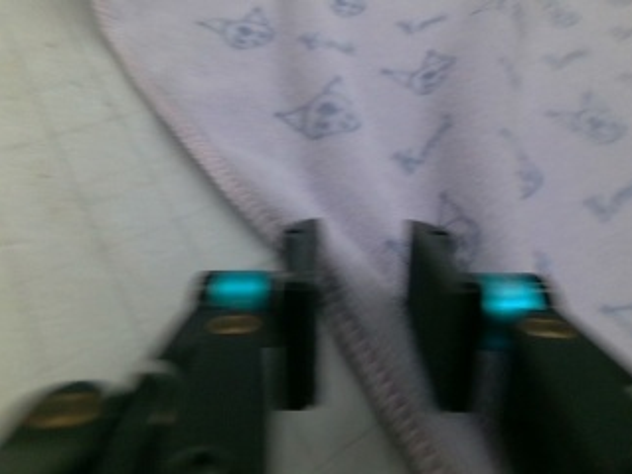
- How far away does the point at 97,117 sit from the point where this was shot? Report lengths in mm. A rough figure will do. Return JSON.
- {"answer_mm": 140}
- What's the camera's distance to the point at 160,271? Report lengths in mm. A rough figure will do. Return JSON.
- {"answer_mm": 111}
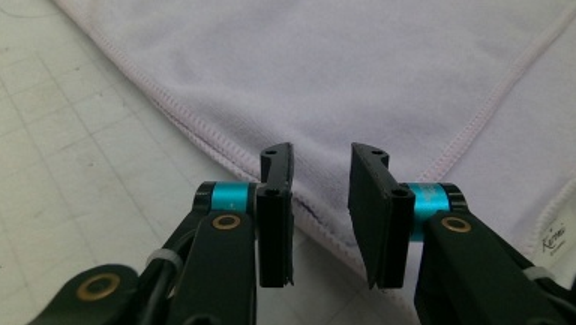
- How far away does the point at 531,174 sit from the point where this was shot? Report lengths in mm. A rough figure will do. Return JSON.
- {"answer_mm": 135}
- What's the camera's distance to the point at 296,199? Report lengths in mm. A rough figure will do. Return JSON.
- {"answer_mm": 107}
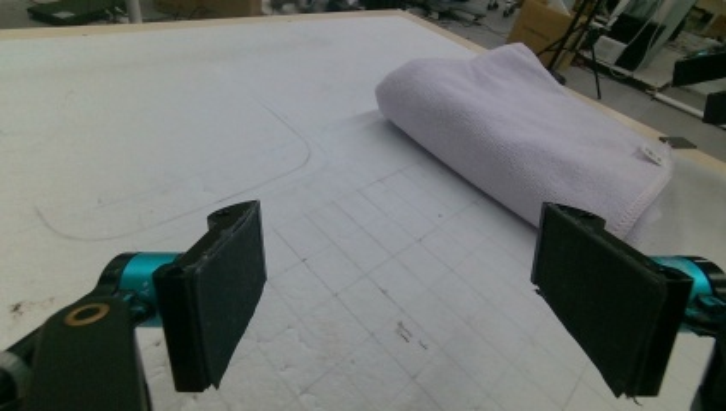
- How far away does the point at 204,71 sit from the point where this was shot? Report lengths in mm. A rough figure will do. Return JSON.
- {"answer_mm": 296}
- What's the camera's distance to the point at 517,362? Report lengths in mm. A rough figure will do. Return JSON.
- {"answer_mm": 161}
